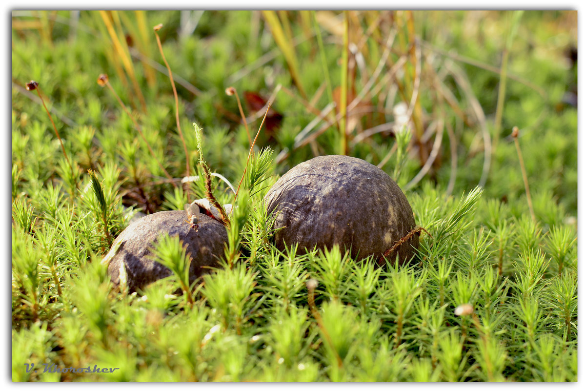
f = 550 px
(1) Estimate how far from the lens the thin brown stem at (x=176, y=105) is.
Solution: It's about 20.9 cm away.
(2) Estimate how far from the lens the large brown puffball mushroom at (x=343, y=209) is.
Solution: It's about 18.8 cm away.
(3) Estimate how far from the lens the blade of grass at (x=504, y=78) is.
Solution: It's about 28.6 cm away.
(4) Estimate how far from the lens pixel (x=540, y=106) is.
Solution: It's about 33.3 cm away.
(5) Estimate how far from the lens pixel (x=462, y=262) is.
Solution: It's about 20.4 cm away.
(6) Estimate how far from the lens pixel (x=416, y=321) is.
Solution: It's about 18.0 cm away.
